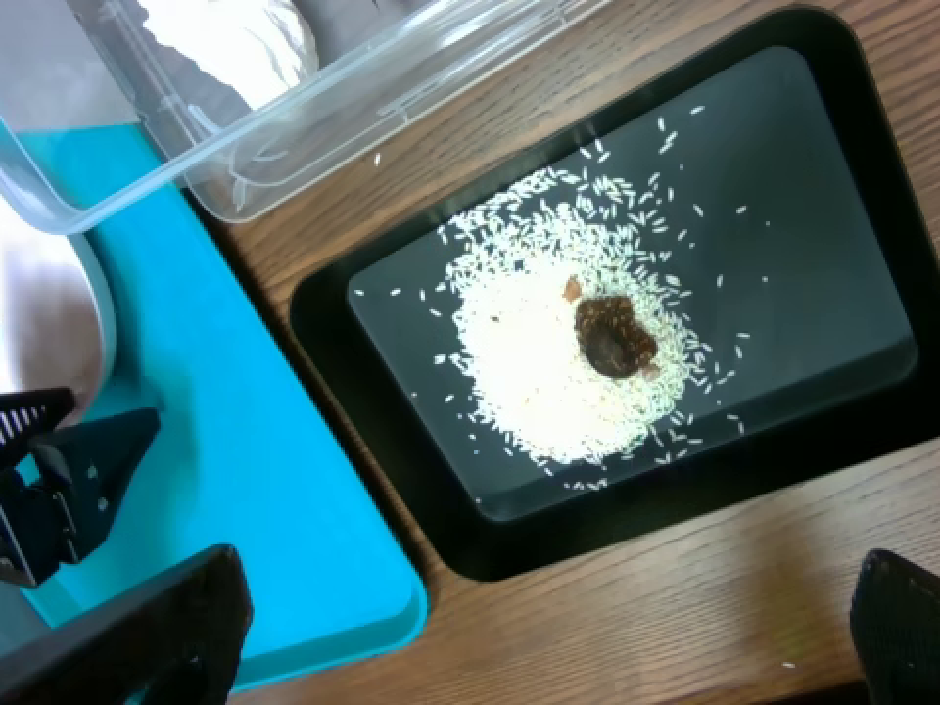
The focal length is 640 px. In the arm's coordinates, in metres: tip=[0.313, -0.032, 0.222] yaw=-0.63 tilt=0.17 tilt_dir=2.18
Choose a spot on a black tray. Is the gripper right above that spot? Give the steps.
Black tray: pixel (854, 384)
Where the gripper would land: (624, 252)
Gap right in the image ≈ 0.114 m
Gap up in the image ≈ -0.060 m
Image right, in the arm's axes = (cos(yaw), sin(yaw)) = (cos(-0.63), sin(-0.63)) = (0.808, -0.589)
Image up, in the arm's axes = (-sin(yaw), cos(yaw)) = (0.589, 0.808)
Move = gap right * image right + gap up * image up = 0.114 * (0.808, -0.589) + (-0.060) * (0.589, 0.808) = (0.057, -0.116) m
Goal = tip + move = (0.313, -0.032) + (0.057, -0.116) = (0.370, -0.148) m
Distance to move = sqrt(0.057^2 + (-0.116)^2) = 0.129 m
Lined up (within 0.02 m)? 0.129 >= 0.02, so no
